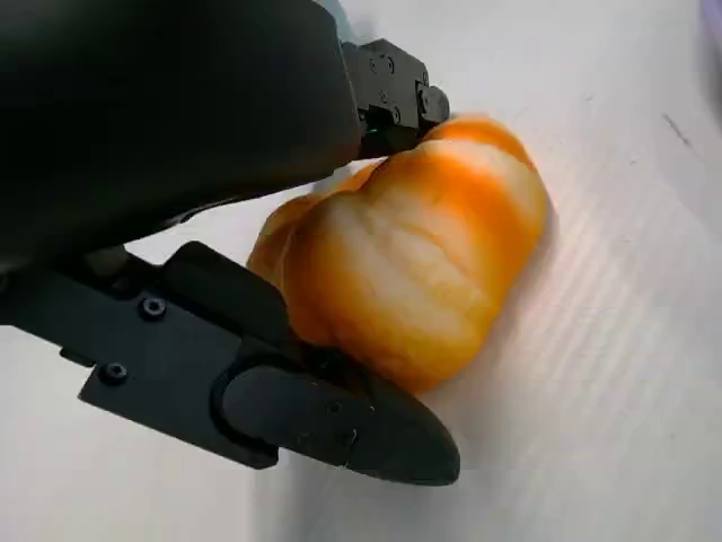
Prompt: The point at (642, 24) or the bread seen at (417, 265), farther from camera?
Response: point at (642, 24)

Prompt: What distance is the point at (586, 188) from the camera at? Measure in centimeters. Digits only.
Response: 13.6

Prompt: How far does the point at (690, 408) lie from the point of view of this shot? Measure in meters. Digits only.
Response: 0.098

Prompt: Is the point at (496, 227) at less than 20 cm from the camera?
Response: yes

